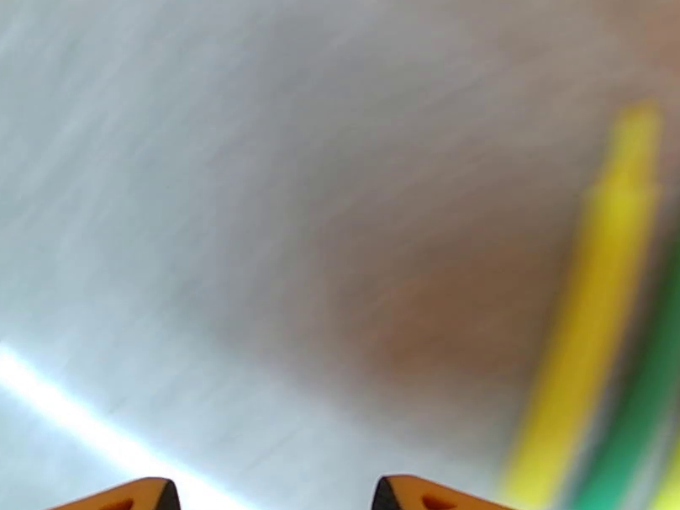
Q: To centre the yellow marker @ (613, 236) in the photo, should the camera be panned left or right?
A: Right.
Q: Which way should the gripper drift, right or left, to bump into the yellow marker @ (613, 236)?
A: Right.
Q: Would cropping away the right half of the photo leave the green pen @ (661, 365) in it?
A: No.
